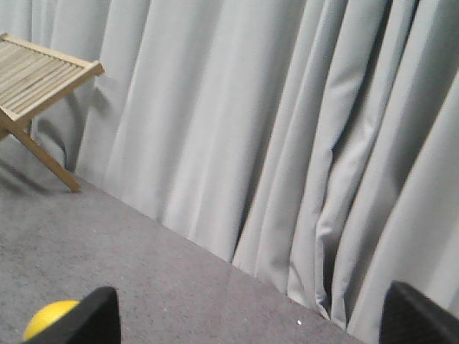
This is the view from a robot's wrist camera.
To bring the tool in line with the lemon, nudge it left.
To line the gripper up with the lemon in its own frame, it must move 16.0 cm down.
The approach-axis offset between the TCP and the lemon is 22.3 cm.
